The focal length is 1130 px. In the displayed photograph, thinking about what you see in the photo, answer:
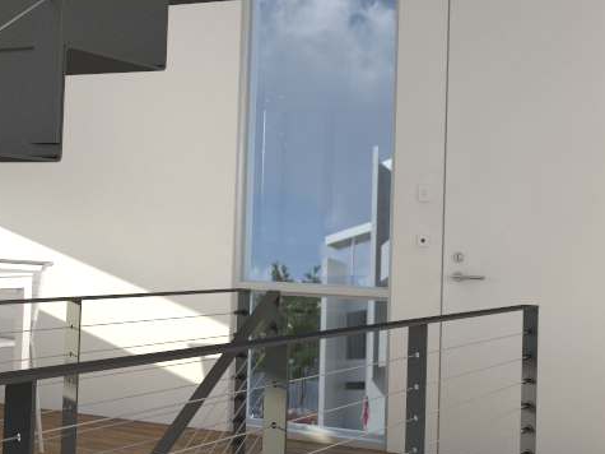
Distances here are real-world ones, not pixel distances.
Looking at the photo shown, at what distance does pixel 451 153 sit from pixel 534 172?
366 mm

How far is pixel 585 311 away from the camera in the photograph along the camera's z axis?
4.44 meters

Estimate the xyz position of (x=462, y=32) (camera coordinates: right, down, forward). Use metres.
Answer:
(0.67, -0.81, 4.70)

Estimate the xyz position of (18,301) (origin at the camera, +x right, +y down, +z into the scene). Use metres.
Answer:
(-0.74, 0.19, 2.97)

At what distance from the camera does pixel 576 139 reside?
4.47m

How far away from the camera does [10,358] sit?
5.82m

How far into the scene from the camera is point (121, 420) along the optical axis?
5.43 metres

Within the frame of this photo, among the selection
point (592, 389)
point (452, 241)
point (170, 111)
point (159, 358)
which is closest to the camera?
point (159, 358)

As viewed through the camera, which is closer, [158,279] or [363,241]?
[363,241]

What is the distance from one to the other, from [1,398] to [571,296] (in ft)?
9.85

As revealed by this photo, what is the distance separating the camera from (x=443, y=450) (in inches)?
185

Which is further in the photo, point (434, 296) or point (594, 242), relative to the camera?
point (434, 296)

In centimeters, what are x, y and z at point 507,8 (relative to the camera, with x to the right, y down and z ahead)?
(85, -90, 461)

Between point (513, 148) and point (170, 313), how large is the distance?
1.83 metres

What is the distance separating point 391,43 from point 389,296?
43.4 inches

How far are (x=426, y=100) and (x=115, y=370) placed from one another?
2024 millimetres

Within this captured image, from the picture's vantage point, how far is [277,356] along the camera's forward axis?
2.10 metres

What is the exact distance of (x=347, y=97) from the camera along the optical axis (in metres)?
5.03

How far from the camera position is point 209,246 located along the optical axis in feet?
17.3

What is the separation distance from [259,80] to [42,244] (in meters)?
1.44

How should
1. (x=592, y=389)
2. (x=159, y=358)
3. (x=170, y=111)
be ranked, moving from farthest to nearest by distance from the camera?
(x=170, y=111), (x=592, y=389), (x=159, y=358)

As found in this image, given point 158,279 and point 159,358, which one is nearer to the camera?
point 159,358

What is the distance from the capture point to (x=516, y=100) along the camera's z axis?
4588mm
